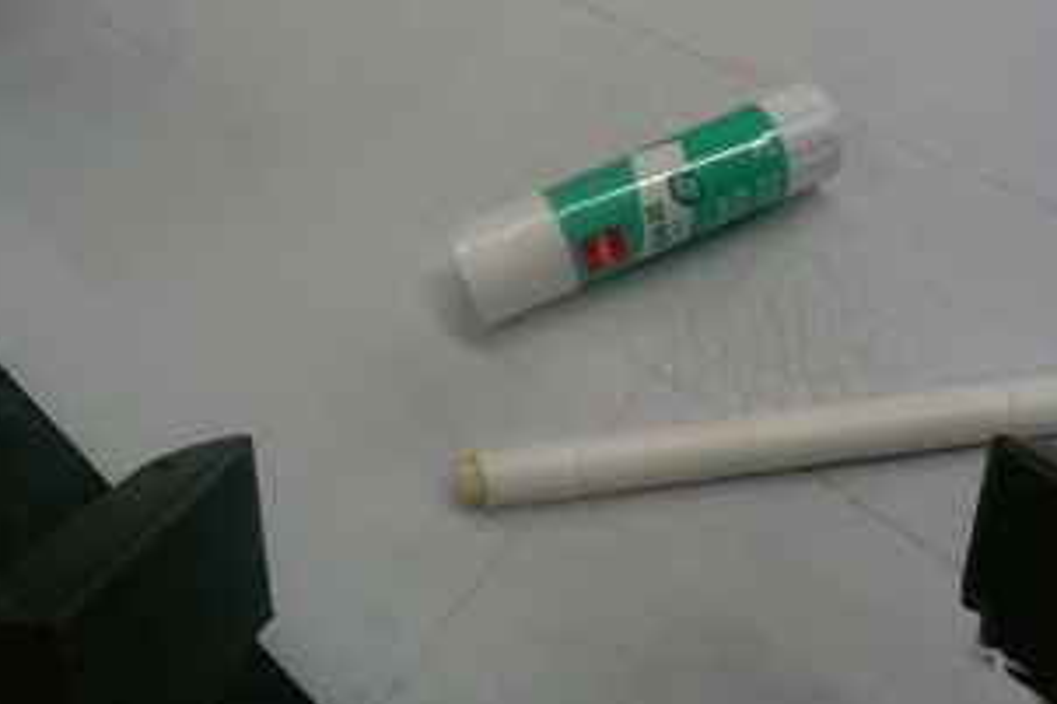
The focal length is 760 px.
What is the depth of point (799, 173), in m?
0.185
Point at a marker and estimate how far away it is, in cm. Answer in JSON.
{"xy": [803, 436], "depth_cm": 16.5}
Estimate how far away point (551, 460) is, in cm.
17.2
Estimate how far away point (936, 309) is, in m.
0.182
